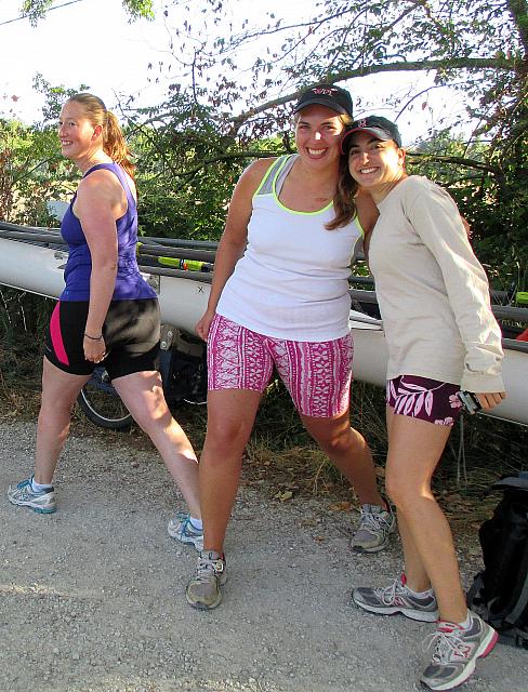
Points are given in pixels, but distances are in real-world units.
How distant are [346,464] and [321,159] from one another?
1.36 meters

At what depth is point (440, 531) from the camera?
2.58 metres

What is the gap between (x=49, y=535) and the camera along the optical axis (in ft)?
11.6

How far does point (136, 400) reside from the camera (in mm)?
3500

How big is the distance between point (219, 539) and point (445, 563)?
37.3 inches

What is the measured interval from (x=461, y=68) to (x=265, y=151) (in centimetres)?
187

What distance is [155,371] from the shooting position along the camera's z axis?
3.60 metres

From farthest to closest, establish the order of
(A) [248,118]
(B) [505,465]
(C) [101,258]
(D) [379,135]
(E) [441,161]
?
1. (A) [248,118]
2. (E) [441,161]
3. (B) [505,465]
4. (C) [101,258]
5. (D) [379,135]

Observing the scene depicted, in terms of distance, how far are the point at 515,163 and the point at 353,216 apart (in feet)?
10.00

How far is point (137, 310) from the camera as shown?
11.5ft

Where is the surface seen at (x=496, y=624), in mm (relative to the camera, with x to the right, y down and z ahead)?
(839, 1007, 2764)

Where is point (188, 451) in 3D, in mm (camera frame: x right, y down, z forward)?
(-348, 488, 3533)

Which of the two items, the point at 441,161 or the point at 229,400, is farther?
the point at 441,161

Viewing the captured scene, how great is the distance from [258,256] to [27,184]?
558 cm

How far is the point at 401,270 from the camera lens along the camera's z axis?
2.58 metres

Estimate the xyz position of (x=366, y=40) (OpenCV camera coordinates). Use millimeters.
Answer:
(843, -2520, 6301)

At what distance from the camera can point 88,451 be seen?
4.68m

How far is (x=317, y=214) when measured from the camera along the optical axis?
9.50ft

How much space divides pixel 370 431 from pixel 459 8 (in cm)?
353

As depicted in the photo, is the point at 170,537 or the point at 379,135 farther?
the point at 170,537

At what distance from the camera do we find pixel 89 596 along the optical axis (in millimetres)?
3039

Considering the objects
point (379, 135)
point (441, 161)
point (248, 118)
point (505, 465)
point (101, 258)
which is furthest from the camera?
point (248, 118)

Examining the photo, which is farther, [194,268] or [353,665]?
[194,268]
